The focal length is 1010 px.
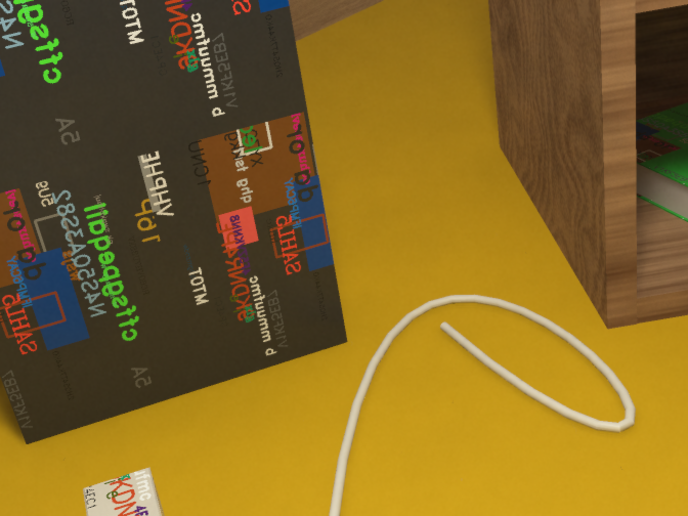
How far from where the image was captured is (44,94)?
19.43 inches

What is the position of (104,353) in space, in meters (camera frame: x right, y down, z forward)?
(-0.135, 0.054, 0.565)

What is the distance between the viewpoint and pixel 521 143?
2.444 feet

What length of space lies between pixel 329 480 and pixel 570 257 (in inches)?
9.32

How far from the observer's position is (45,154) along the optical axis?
506mm

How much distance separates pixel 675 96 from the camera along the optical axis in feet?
2.719

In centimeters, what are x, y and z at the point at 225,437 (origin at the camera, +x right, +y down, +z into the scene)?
(-6.5, 9.9, 55.4)

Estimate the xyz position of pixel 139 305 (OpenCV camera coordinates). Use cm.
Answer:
(-11.4, 2.7, 56.0)

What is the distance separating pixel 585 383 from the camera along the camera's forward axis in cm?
55.0

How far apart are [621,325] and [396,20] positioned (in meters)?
0.686

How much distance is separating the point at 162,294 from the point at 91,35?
0.490 ft

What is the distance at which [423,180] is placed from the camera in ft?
2.628

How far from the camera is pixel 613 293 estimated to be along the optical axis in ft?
1.901

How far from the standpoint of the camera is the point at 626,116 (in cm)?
52.8

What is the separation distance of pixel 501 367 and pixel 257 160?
17.7 cm

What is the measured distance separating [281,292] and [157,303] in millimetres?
72

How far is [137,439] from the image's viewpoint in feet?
1.848

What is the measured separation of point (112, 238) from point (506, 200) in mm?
326
